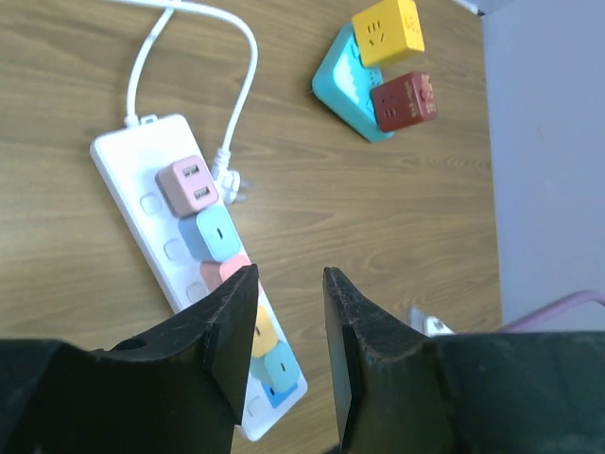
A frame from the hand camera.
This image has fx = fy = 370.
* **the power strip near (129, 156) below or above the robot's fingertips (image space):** above
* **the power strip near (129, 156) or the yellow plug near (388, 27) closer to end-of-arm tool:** the power strip
